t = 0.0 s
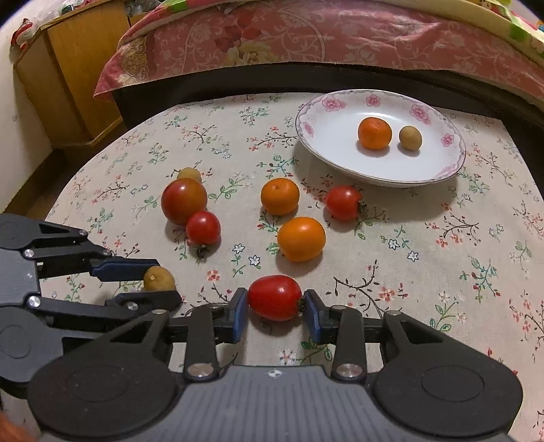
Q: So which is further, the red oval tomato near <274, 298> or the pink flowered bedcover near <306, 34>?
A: the pink flowered bedcover
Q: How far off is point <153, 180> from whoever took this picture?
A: around 27.5 centimeters
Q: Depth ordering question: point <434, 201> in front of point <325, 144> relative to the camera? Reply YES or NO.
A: YES
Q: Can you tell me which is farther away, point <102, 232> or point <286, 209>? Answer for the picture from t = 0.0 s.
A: point <102, 232>
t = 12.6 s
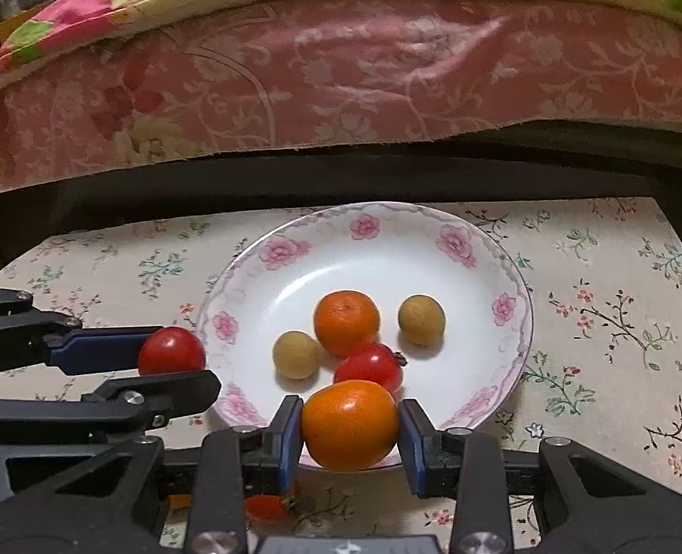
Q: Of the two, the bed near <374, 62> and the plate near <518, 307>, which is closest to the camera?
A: the plate
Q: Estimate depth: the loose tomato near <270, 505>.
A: around 18.3 centimeters
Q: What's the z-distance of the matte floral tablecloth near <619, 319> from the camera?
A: around 24.2 centimeters
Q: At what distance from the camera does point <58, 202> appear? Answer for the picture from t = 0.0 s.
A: around 31.1 centimeters
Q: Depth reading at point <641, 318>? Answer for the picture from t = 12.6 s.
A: around 23.8 centimeters
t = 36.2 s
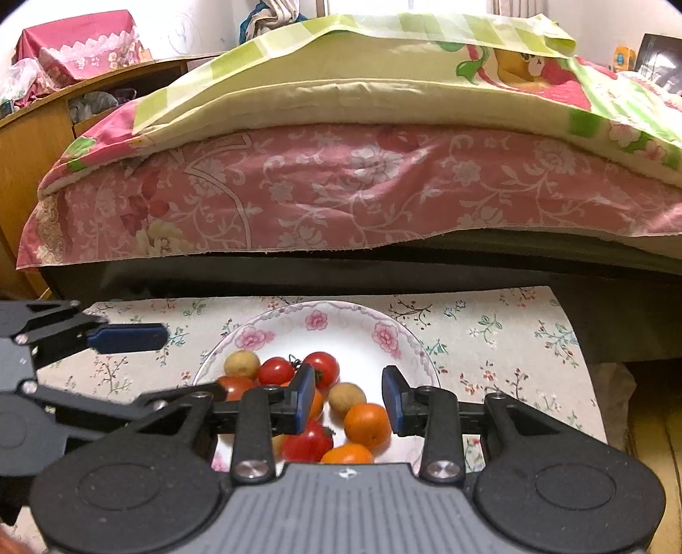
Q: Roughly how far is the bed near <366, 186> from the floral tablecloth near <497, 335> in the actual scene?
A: around 17.1 centimeters
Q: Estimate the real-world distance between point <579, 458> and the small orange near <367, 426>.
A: around 15.1 centimeters
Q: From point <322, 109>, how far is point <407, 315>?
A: around 20.1 centimeters
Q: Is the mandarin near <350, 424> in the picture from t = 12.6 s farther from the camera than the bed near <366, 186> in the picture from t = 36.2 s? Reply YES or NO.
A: NO
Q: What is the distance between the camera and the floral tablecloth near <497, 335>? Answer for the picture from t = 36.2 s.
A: around 26.1 centimeters
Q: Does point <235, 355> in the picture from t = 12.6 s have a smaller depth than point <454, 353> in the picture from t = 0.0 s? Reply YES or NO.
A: NO
